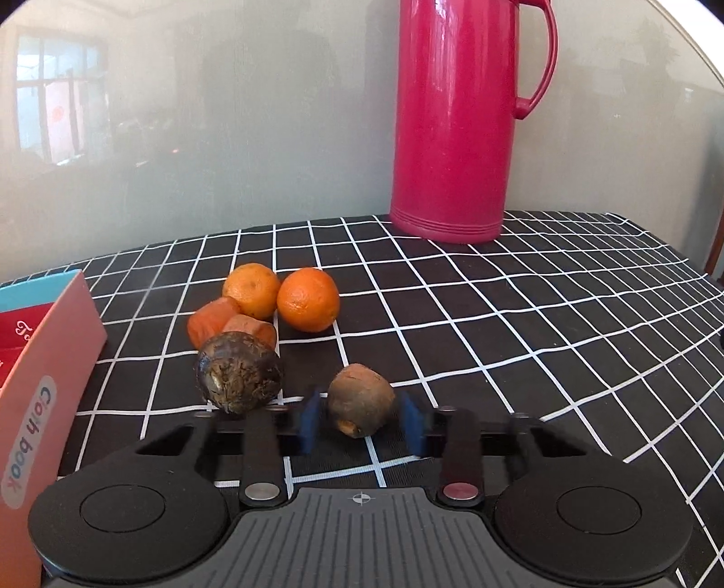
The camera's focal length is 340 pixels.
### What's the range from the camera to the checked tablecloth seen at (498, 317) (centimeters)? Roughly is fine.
The camera is 23 cm from the checked tablecloth seen at (498, 317).

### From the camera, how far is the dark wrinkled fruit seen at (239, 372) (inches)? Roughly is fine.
5 in or so.

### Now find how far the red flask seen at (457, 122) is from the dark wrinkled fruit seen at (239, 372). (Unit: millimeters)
I get 283 mm.

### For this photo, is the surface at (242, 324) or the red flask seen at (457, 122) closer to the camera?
Closer: the surface at (242, 324)

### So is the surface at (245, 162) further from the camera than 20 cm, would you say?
yes

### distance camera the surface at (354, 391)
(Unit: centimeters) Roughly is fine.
It's 13 cm away.

